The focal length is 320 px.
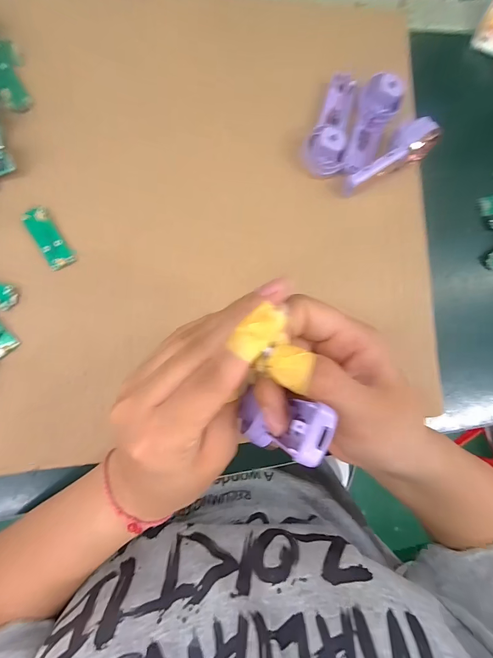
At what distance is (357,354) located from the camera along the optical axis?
0.153 m

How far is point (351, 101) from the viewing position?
0.290 meters

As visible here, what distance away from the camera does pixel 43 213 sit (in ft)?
0.811

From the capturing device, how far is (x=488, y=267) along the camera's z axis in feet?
1.057

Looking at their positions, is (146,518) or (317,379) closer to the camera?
(317,379)

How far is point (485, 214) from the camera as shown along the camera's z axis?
1.055 feet

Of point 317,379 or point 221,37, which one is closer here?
point 317,379

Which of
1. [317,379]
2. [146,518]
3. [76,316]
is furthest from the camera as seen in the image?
[76,316]

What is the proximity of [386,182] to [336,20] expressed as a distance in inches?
6.33

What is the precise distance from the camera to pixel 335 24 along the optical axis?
303 mm

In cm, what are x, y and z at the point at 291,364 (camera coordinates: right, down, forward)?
(2.0, 1.6, 13.9)

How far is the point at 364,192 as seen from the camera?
301 mm

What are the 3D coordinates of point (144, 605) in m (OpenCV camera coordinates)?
(-0.059, 0.160, 0.183)

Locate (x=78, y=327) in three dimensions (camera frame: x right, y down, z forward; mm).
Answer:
(-136, -2, 256)

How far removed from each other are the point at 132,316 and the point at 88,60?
0.711 feet

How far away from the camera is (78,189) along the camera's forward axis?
25.7 cm

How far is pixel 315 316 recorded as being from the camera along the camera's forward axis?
154 mm

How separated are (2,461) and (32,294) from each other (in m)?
0.128

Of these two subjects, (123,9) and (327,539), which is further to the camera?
(123,9)

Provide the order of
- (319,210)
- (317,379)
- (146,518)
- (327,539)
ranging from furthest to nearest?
(319,210) → (327,539) → (146,518) → (317,379)

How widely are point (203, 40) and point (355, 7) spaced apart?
148 mm

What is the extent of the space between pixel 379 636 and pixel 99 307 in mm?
280

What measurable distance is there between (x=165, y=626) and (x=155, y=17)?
44.3 centimetres
